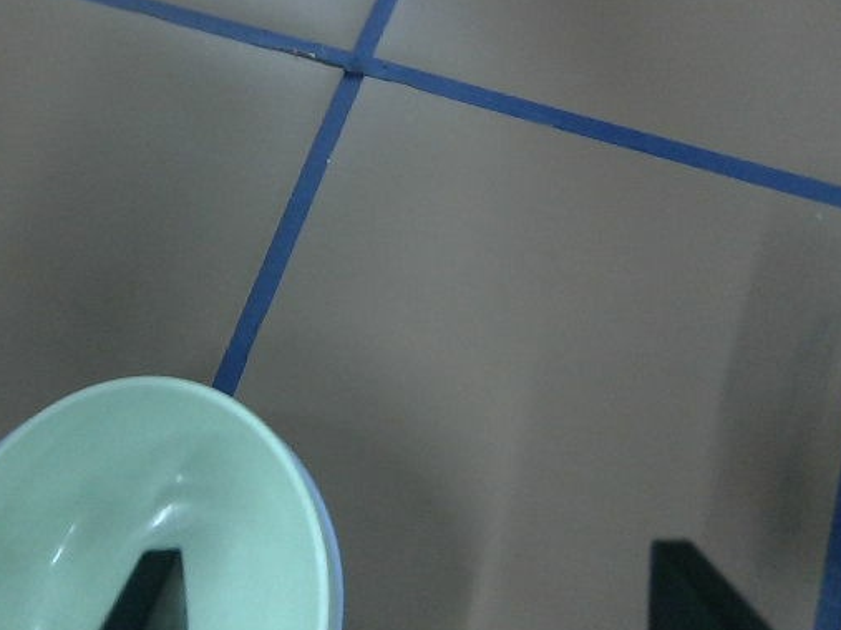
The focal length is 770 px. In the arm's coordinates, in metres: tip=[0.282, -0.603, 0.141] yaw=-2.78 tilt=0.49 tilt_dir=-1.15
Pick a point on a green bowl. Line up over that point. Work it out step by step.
Green bowl: at (140, 465)
Going straight down, the gripper lands at: (402, 572)
Gap right in the picture ≈ -0.095 m
Gap up in the picture ≈ 0.039 m
Picture right, in the arm's axes = (cos(yaw), sin(yaw)) = (cos(-2.78), sin(-2.78)) = (-0.935, -0.354)
Picture up, in the arm's axes = (-sin(yaw), cos(yaw)) = (0.354, -0.935)
Move = gap right × picture right + gap up × picture up = -0.095 × (-0.935, -0.354) + 0.039 × (0.354, -0.935) = (0.103, -0.003) m
Target = tip + move = (0.282, -0.603) + (0.103, -0.003) = (0.385, -0.606) m
Distance to move = √(0.103² + (-0.003)²) = 0.103 m
Lined up already (within 0.02 m)? 0.103 ≥ 0.02, so no
